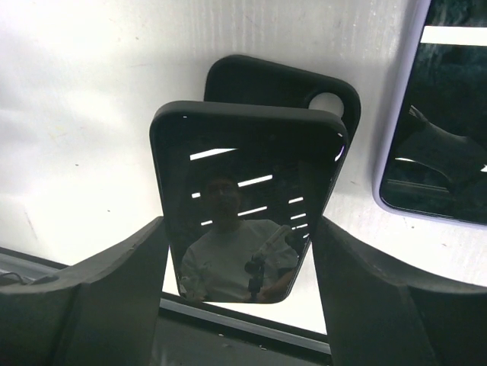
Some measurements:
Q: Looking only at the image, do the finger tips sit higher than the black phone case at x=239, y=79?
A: no
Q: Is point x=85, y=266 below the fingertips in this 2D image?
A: yes
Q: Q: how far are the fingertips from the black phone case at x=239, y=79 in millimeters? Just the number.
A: 70
